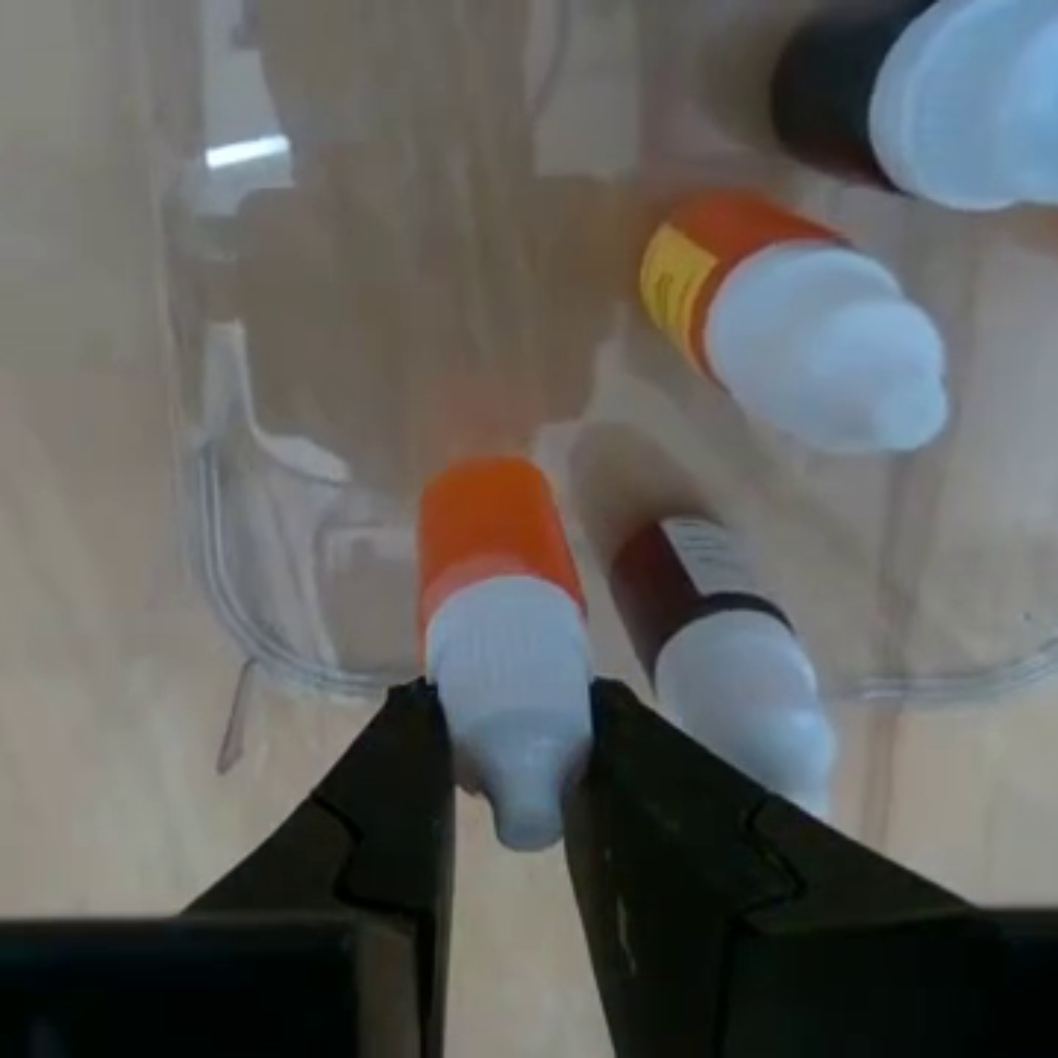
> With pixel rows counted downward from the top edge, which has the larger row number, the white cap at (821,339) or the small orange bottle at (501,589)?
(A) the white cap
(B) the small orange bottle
B
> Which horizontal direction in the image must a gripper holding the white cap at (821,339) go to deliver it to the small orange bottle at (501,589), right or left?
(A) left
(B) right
A
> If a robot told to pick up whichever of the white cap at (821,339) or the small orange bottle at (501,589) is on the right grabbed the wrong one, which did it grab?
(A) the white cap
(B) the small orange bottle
B
